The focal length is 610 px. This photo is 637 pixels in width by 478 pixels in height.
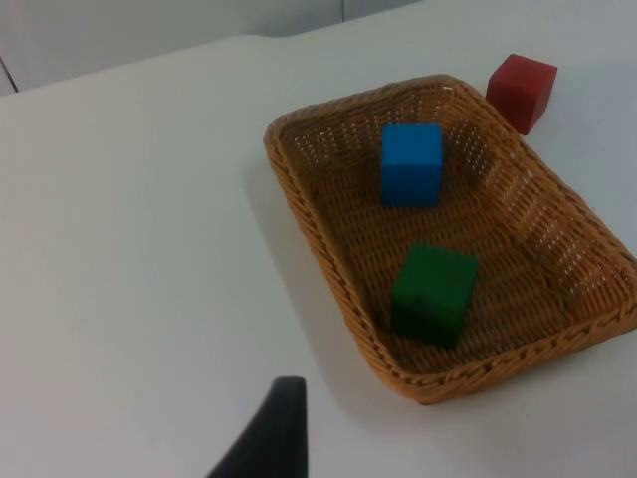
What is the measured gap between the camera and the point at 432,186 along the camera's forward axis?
0.507 meters

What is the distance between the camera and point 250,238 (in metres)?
0.528

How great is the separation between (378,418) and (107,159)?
0.374 meters

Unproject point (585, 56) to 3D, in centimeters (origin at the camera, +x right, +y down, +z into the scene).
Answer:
(29.1, -21.4, 68.1)

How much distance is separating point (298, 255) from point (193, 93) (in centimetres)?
26.6

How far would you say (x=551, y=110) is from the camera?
622 mm

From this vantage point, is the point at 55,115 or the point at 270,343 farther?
the point at 55,115

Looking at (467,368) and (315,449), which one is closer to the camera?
(467,368)

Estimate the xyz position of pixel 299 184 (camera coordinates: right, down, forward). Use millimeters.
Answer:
(-19, -51, 479)

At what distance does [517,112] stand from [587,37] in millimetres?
201

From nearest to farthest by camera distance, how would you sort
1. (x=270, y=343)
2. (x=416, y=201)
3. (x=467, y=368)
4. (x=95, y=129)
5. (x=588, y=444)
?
(x=467, y=368)
(x=588, y=444)
(x=270, y=343)
(x=416, y=201)
(x=95, y=129)

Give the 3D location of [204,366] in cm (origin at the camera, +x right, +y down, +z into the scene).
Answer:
(-8.7, 8.6, 44.9)

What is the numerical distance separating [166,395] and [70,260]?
16.5 centimetres

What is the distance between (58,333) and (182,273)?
104mm

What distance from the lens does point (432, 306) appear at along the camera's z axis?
40.2 cm

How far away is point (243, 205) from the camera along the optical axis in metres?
0.555

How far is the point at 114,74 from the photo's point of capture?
70.3 cm

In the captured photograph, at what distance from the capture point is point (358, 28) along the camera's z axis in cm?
74.4

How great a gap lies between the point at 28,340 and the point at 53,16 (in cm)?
36.2

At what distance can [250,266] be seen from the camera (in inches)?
20.01

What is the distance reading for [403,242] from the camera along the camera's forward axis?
0.505m

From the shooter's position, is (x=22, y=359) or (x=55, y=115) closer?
(x=22, y=359)

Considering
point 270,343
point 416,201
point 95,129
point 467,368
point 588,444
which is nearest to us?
point 467,368
